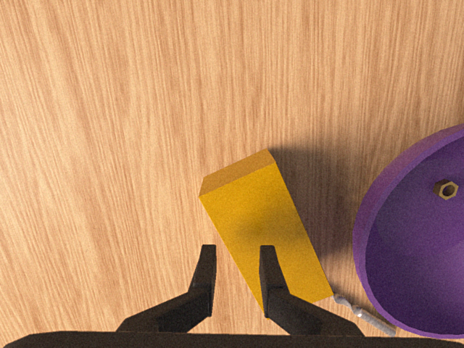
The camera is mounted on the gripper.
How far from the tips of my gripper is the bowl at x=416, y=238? about 120 mm
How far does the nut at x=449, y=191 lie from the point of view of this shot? about 148 mm
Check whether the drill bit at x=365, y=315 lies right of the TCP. yes
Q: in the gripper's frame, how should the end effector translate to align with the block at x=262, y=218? right: 12 mm; up: 12 mm
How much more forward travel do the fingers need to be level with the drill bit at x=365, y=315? about 43 mm
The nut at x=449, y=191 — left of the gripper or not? no
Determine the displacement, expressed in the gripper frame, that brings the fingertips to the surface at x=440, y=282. right: 124 mm; down: 41 mm; forward: 36 mm
